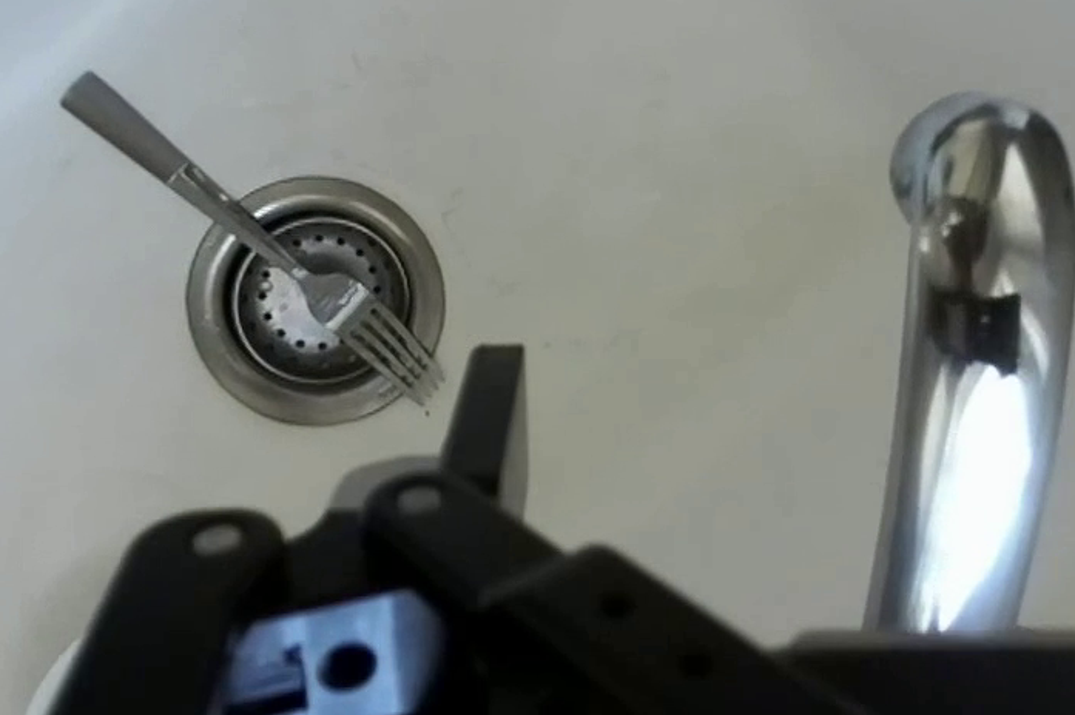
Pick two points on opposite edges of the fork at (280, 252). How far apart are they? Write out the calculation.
Physical size ≈ 20.7 cm
Opposite edges: (76, 80), (438, 385)
Size in the image = √((438 - 76)² + (385 - 80)²) = 473 px
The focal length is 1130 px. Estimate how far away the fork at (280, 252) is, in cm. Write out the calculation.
Depth = focal length · physical size / size in the image = 1130 · 20.7 / 473 = 49.5 cm
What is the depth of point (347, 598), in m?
0.11
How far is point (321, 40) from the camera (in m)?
0.50
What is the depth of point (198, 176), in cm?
50.4
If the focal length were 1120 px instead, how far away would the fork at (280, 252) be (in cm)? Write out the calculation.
Depth = focal length · physical size / size in the image = 1120 · 20.7 / 473 = 49.0 cm
